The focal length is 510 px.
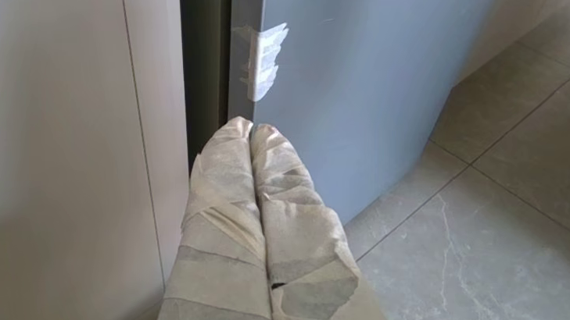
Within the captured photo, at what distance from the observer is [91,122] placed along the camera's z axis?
0.51m

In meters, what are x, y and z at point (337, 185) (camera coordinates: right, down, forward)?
(0.088, 0.045, 0.957)

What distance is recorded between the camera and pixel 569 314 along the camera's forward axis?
1.13 metres

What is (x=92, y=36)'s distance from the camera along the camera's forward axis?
45.2 centimetres

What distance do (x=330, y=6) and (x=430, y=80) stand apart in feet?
1.48

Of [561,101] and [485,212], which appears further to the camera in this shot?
[561,101]

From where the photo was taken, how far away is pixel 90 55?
0.46 m

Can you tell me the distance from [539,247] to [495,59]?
2.168 feet

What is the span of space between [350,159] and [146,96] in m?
0.46

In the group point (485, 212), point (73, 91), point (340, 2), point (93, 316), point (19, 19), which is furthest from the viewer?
point (485, 212)

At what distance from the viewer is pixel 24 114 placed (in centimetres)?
44.2

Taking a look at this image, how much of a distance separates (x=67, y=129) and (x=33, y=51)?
0.336 feet

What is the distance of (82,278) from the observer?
674 millimetres

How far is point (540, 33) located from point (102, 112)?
1.63 m

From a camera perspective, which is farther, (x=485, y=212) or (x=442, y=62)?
(x=485, y=212)

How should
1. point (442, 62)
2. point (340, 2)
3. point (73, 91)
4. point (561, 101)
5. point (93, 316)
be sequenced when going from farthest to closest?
point (561, 101) > point (442, 62) > point (93, 316) > point (340, 2) > point (73, 91)

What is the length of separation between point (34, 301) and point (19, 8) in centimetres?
40.9

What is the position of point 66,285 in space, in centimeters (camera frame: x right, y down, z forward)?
(-29.7, 17.0, 65.5)

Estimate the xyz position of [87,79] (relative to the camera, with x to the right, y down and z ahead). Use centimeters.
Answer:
(-19.4, -8.0, 47.7)

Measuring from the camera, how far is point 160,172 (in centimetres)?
66.7

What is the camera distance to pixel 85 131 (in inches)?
20.36

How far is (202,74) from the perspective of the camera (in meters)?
0.61
